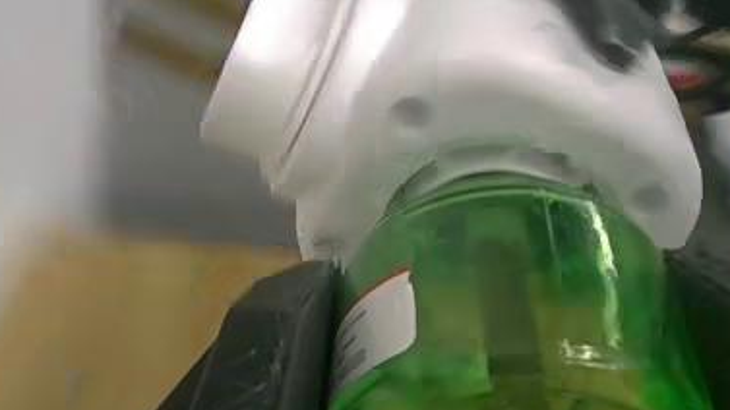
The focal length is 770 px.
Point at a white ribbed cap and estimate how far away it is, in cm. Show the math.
Position in the image: (264, 87)
Edges: (235, 45), (313, 78)
Span in the image = sqrt((313 - 235)^2 + (78 - 45)^2) = 85 px
Real span ≈ 1.1 cm
Depth = focal length * real span / span in the image = 770 * 1.1 / 85 = 10.0 cm
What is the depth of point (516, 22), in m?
0.103
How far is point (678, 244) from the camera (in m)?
0.102
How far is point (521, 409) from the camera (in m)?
0.070
